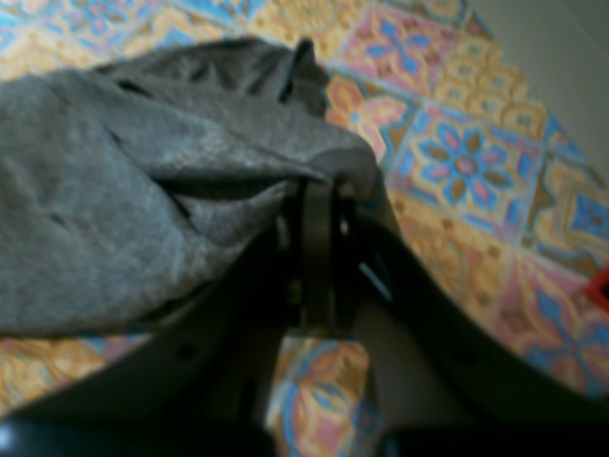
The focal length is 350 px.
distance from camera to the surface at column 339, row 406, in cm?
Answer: 18.9
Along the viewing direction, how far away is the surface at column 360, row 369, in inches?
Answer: 7.7
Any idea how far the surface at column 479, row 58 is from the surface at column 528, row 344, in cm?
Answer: 23.6
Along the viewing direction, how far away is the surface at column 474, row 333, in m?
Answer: 0.063
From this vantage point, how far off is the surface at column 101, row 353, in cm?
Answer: 18.5
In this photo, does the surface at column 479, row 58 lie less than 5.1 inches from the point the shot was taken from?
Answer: no
